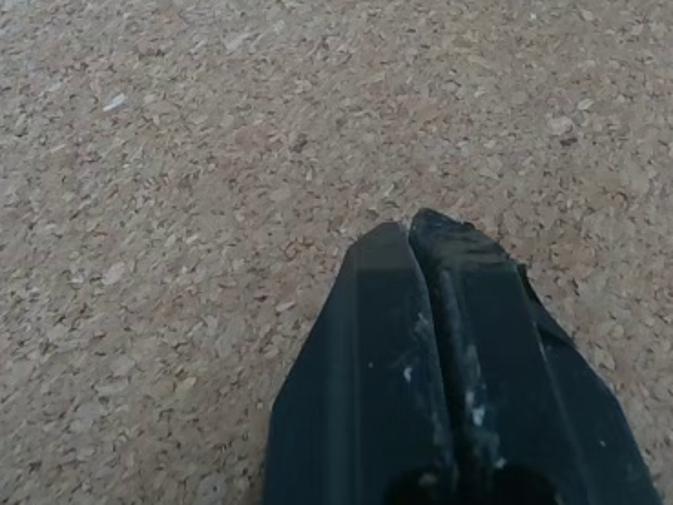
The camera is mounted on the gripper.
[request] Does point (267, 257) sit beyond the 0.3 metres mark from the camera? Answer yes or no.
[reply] No
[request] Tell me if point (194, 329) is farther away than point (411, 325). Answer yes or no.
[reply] Yes
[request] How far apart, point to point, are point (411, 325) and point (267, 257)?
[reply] About 0.042 metres
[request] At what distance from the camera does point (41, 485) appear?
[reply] About 0.092 metres
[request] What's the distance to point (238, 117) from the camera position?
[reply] About 0.122 metres
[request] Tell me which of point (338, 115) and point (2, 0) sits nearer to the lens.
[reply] Point (338, 115)
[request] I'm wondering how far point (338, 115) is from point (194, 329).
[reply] About 0.044 metres
